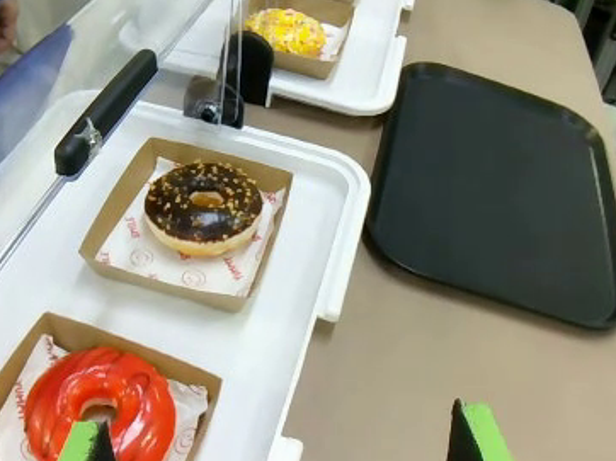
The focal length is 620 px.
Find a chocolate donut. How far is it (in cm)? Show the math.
Position in the image: (203, 210)
Edge pixels: (145, 209), (261, 209)
Apparent size = 261 - 145 = 116 px
Physical size: about 9.2 cm
Distance from the camera = focal length * physical size / apparent size = 620 * 9.2 / 116 = 49.2 cm
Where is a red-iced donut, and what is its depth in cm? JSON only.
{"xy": [108, 376], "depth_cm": 36.4}
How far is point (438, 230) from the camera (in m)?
0.532
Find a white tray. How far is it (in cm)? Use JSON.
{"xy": [252, 349], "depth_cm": 43.2}
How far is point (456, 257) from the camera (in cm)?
51.2
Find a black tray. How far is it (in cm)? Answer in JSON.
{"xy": [494, 201], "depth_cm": 56.4}
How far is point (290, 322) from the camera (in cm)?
44.8
